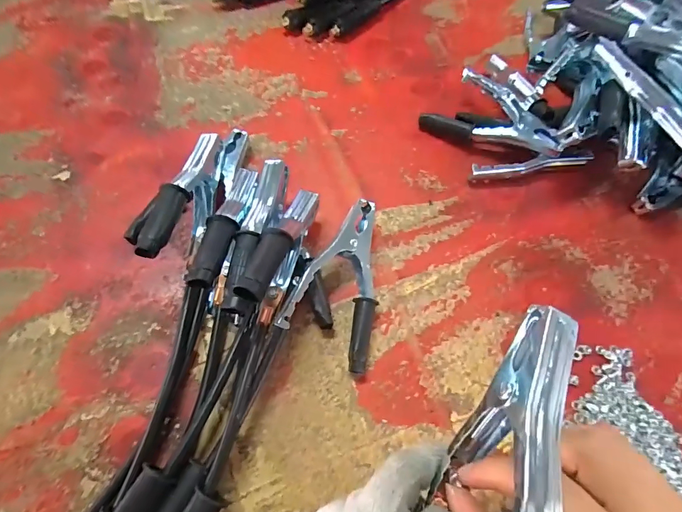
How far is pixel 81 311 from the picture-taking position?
1.099 feet

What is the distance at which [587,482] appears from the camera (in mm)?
164

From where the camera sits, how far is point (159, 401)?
292 millimetres

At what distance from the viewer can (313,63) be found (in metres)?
0.481

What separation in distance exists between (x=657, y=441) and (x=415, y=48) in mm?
481

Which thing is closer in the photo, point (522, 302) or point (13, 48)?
point (522, 302)

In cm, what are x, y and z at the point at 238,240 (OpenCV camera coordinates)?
(-7.6, -1.1, 29.0)

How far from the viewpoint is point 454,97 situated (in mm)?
476

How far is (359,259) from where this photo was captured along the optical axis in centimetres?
33.6

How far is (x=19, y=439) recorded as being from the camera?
28.9 cm

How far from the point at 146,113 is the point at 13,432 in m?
0.324

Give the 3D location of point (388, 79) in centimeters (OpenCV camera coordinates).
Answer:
(5.8, -21.7, 48.0)

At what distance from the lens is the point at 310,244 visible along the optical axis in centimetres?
37.3

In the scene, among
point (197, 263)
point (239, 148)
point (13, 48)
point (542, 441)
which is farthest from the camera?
point (13, 48)

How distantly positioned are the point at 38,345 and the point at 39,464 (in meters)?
0.091

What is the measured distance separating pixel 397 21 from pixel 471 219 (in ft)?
0.996

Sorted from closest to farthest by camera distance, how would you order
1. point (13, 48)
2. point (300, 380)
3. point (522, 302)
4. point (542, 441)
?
point (542, 441) → point (300, 380) → point (522, 302) → point (13, 48)

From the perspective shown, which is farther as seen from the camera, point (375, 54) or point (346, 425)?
point (375, 54)

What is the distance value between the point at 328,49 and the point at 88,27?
1.002ft

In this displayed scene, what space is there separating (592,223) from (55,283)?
1.713ft

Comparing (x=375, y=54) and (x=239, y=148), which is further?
(x=375, y=54)

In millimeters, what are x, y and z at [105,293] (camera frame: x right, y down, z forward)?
(-207, 33, 343)

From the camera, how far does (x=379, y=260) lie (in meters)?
0.369
